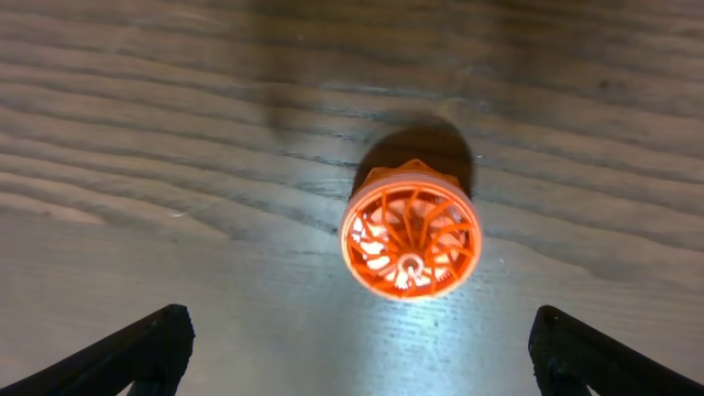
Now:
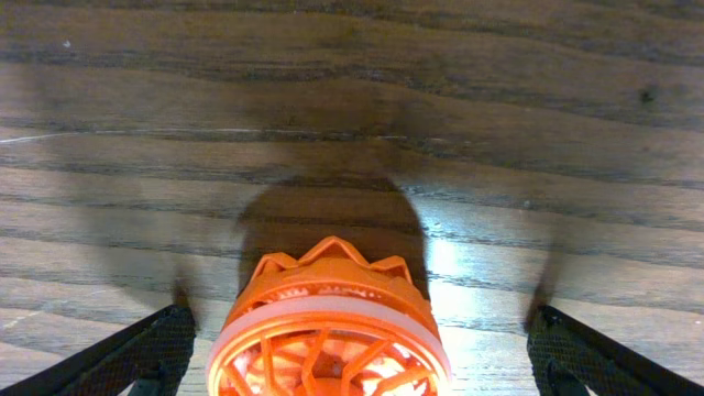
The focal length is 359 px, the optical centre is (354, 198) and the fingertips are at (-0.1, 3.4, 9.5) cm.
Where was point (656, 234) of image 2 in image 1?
[614, 175]
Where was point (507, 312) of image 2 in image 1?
[519, 226]
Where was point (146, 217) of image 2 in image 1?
[309, 137]
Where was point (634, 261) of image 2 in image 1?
[601, 193]
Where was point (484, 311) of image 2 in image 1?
[504, 224]
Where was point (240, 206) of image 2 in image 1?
[365, 134]
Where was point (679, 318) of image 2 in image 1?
[633, 241]
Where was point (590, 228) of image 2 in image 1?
[573, 166]
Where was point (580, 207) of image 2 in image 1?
[566, 151]
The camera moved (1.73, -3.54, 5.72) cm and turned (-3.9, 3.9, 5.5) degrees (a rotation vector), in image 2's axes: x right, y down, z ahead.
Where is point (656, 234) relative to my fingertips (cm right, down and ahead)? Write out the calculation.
Same point in image 1: (614, 175)
Lens distortion: small
Corrected for the turn = (614, 175) rotated by (3.9, -3.9, -5.5) degrees = (576, 129)
Shift in y = 129 - 234 = -105 px
Pixels from centre = 129 - 198 = -69 px
Depth = (focal length * move down - pixels from centre * move ahead) / shift = (359 * (-3.54) - (-69) * 5.72) / (-105) = (-1270.86 - (-394.68)) / (-105) = -876.18 / (-105) = 8.3 cm
Right of the camera = (x - centre x) * depth / focal length = (656 - 354) * 8.3 / 359 = 7.0 cm
Down from the camera = (y - centre y) * depth / focal length = (234 - 198) * 8.3 / 359 = 0.8 cm
Offset = (right, down, depth) - fingertips = (7.0, 0.8, 8.3) - (-0.1, 3.4, 9.5) = (7.1, -2.6, -1.2) cm
Between the fingers? no
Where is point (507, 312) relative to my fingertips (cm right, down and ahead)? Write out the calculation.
Same point in image 1: (519, 226)
Lens distortion: small
Corrected for the turn = (519, 226) rotated by (3.9, -3.9, -5.5) degrees = (491, 187)
Shift in y = 187 - 312 = -125 px
Pixels from centre = 187 - 198 = -11 px
Depth = (focal length * move down - pixels from centre * move ahead) / shift = (359 * (-3.54) - (-11) * 5.72) / (-125) = (-1270.86 - (-62.92)) / (-125) = -1207.94 / (-125) = 9.7 cm
Right of the camera = (x - centre x) * depth / focal length = (507 - 354) * 9.7 / 359 = 4.1 cm
Down from the camera = (y - centre y) * depth / focal length = (312 - 198) * 9.7 / 359 = 3.1 cm
Offset = (right, down, depth) - fingertips = (4.1, 3.1, 9.7) - (-0.1, 3.4, 9.5) = (4.2, -0.3, 0.2) cm
Between the fingers? maybe
